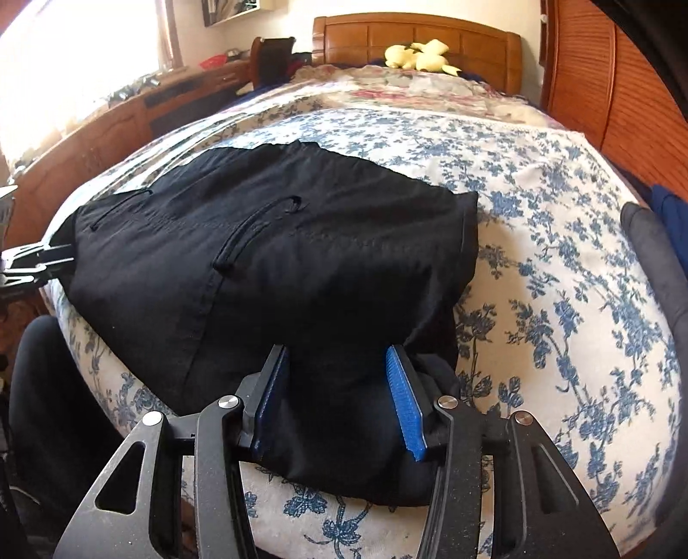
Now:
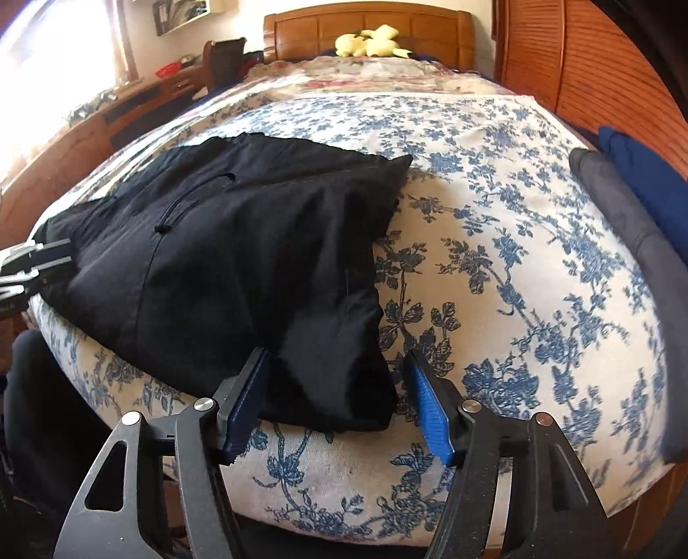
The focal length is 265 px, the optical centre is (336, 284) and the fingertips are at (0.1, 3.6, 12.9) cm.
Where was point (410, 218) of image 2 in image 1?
[479, 272]
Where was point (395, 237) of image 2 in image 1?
[466, 294]
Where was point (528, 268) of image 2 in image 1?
[583, 339]
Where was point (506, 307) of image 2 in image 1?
[563, 383]
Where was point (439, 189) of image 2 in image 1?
[503, 237]
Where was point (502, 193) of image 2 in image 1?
[561, 247]
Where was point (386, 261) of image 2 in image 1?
[458, 325]
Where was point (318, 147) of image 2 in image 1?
[384, 173]
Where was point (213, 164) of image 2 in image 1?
[267, 174]
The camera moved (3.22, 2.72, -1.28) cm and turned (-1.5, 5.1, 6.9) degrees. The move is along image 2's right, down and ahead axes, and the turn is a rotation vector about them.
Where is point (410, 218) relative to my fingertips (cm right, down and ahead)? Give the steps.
In image 1: (479, 272)
Lens distortion: too large to triangulate
Estimated depth ~ 21.0 cm
Right of the camera ~ 6.2 cm
Down from the camera ~ -5.5 cm
Offset = (right, down, depth) - fingertips = (6.2, -5.5, 21.0) - (0.1, 3.6, 12.9) = (6.1, -9.1, 8.1) cm
Between the fingers? no
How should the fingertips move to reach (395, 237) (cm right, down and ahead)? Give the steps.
In image 1: (466, 294)
Lens distortion: too large to triangulate
Estimated depth ~ 19.2 cm
Right of the camera ~ 4.5 cm
Down from the camera ~ -3.5 cm
Offset = (right, down, depth) - fingertips = (4.5, -3.5, 19.2) - (0.1, 3.6, 12.9) = (4.4, -7.1, 6.3) cm
Between the fingers? no
